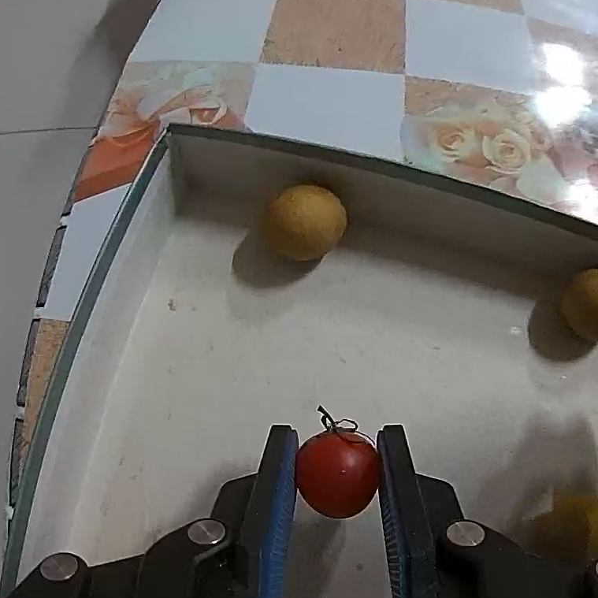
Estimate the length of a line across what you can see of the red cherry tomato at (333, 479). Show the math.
Physical size ~ 2.4 cm
Edge pixels: (318, 513), (358, 426)
Size in the image = sqrt((358 - 318)**2 + (513 - 426)**2) = 96 px
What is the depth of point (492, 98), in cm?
19.7
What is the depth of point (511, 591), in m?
0.064
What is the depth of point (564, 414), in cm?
15.5
